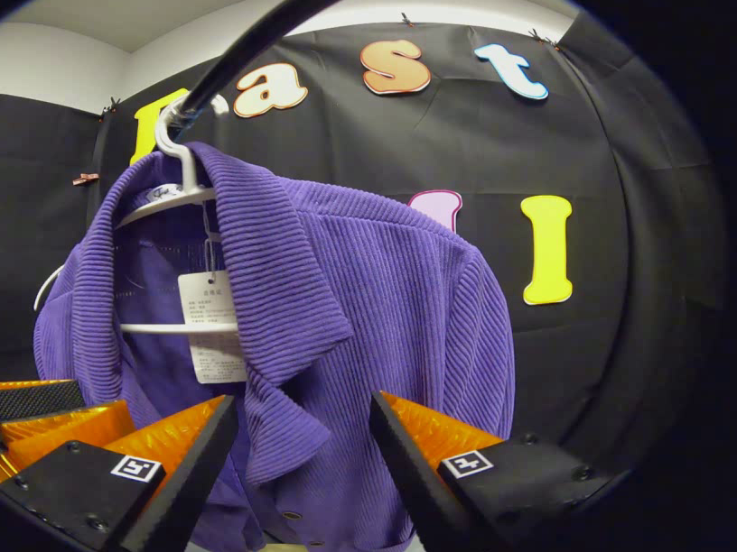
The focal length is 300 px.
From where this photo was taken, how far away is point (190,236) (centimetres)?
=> 16.4 centimetres.
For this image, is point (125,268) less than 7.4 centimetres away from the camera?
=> Nope.
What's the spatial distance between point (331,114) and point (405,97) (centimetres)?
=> 21.2 centimetres.
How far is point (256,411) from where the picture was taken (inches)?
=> 5.1 inches.
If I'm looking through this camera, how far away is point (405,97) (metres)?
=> 0.639 metres.
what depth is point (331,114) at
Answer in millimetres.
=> 644 millimetres.
